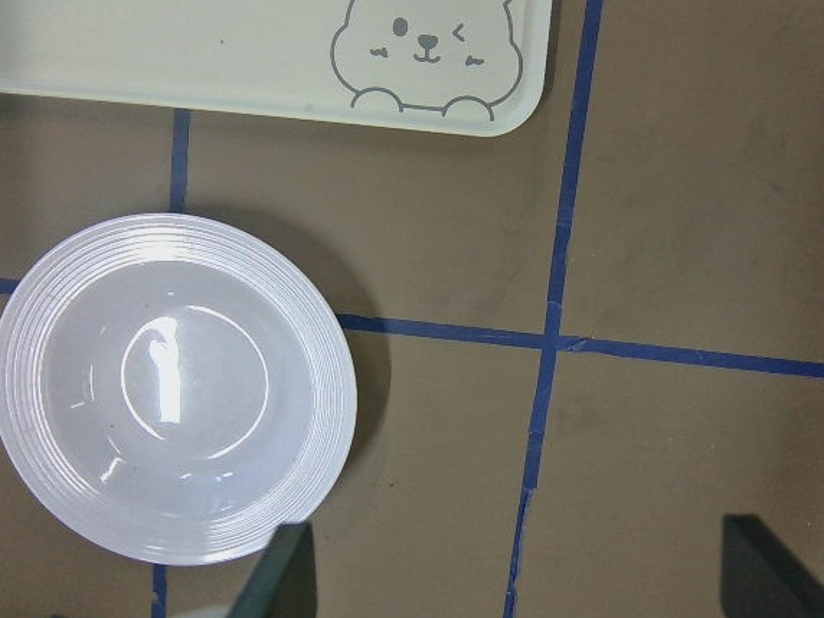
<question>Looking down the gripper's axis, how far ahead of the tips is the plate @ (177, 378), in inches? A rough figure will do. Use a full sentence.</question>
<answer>Moving straight along its axis, the tool tip reaches the level of the plate @ (177, 378) after 11 inches.</answer>
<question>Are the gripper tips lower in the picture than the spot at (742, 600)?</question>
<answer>No.</answer>
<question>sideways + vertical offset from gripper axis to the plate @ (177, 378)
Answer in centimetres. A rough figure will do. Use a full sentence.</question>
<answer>To center the plate @ (177, 378) on the tool axis, the gripper moves 20 centimetres to the left and 3 centimetres down.</answer>
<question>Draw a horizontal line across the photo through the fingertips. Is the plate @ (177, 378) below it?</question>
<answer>No.</answer>
